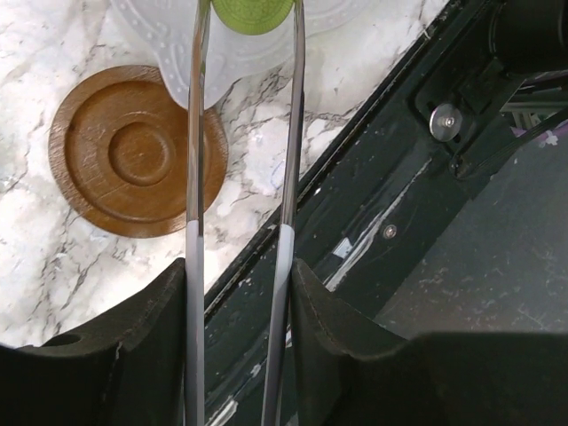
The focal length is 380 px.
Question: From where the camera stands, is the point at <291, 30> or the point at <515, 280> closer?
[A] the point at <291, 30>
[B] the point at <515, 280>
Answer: A

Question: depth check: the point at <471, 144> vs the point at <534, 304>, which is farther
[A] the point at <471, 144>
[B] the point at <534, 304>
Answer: B

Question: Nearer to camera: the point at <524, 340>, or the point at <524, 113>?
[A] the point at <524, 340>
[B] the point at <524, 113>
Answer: A

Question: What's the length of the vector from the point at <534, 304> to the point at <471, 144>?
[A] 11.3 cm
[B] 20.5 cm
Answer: B

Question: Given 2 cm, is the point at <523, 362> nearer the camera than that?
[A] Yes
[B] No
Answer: B

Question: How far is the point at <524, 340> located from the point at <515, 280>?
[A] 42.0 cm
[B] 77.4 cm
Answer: A

